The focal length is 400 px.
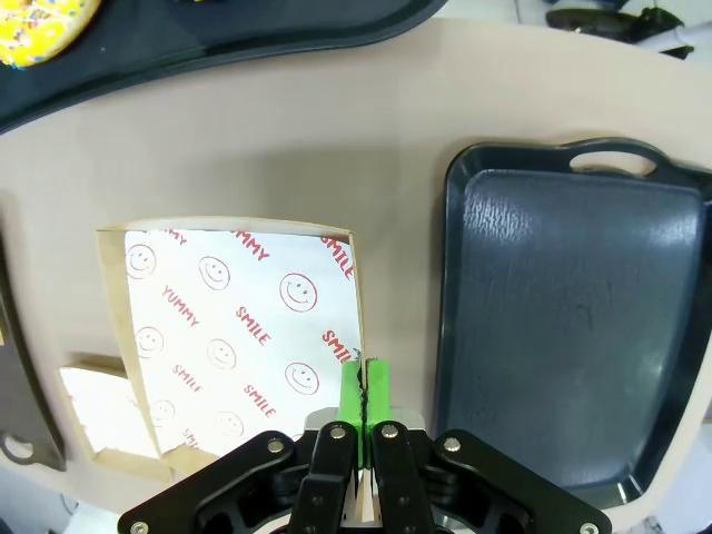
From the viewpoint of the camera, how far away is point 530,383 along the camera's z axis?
338mm

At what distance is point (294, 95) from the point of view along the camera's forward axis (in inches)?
11.06

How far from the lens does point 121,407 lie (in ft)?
1.228

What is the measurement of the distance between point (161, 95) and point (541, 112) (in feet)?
0.997

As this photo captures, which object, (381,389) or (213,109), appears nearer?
(381,389)

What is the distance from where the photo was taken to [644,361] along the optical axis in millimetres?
325

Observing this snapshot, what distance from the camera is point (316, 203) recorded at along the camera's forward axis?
0.304 m

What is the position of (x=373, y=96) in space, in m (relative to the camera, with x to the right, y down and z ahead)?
(0.009, -0.133, 0.279)

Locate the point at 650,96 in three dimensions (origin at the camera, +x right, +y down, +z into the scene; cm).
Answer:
(24.7, -15.3, 25.8)

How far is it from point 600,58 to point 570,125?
68 millimetres

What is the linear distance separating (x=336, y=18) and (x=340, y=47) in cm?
2.4

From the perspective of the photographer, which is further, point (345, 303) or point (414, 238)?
point (414, 238)

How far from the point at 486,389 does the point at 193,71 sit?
1.208ft

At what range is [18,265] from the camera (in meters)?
0.345

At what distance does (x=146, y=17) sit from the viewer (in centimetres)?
25.7

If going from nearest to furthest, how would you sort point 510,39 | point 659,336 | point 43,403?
point 510,39
point 659,336
point 43,403

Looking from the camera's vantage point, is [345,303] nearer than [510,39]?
Yes

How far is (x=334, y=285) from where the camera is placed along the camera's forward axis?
146mm

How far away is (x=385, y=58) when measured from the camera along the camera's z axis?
0.884ft

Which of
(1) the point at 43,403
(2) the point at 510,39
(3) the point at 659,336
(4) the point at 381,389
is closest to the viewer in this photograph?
(4) the point at 381,389

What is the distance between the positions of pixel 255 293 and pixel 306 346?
2.9cm

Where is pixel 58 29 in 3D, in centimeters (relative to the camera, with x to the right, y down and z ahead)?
(-27.8, -22.7, 24.3)

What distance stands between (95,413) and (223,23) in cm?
42.3
